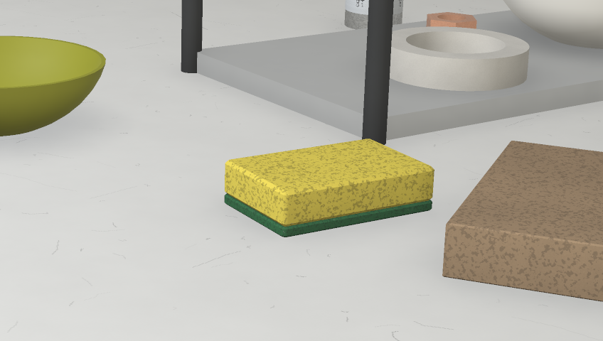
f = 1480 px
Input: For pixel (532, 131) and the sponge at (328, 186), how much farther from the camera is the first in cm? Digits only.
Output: 21.8
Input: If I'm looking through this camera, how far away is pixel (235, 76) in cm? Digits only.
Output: 113.3
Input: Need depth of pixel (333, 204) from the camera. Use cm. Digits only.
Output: 83.4
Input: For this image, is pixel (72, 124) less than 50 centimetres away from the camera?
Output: nope
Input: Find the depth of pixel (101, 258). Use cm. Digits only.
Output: 78.3
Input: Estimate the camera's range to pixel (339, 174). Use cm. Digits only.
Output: 84.8
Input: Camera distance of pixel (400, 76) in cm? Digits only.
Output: 110.1
